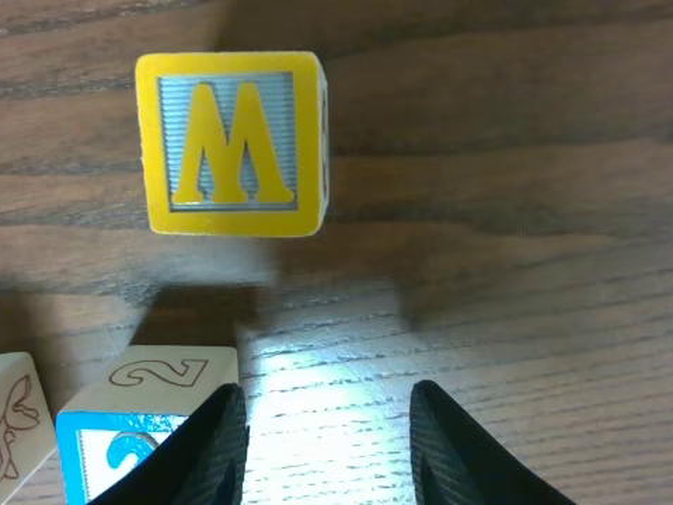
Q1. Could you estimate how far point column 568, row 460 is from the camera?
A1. about 121mm

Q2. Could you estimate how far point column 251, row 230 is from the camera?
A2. about 78mm

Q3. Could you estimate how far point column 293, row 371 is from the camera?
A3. about 117mm

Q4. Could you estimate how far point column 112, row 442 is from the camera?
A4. about 90mm

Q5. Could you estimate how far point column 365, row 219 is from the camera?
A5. about 108mm

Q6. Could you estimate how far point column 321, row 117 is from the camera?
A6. about 77mm

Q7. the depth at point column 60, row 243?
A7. about 111mm

